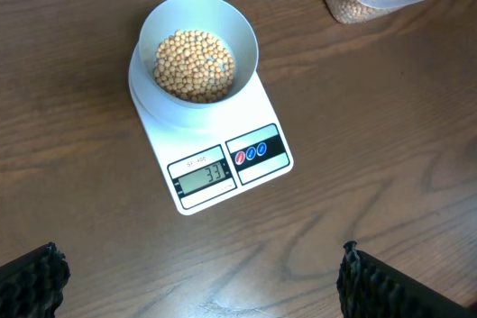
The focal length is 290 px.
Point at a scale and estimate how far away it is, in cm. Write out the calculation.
Pixel: (219, 145)
Endpoints: (147, 134), (262, 86)
Span in pixels = sqrt((262 - 147)^2 + (134 - 86)^2) = 125 px
True span ≈ 15.1 cm
Distance = focal length * true span / span in pixels = 290 * 15.1 / 125 = 35.0 cm
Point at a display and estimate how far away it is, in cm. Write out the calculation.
Pixel: (209, 174)
Endpoints: (181, 186), (222, 169)
Span in pixels = sqrt((222 - 181)^2 + (186 - 169)^2) = 44 px
True span ≈ 5.1 cm
Distance = focal length * true span / span in pixels = 290 * 5.1 / 44 = 33.6 cm
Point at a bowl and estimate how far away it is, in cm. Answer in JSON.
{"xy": [209, 16], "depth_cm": 31.7}
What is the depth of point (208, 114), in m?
0.302
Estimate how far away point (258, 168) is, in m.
0.350
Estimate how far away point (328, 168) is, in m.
0.381
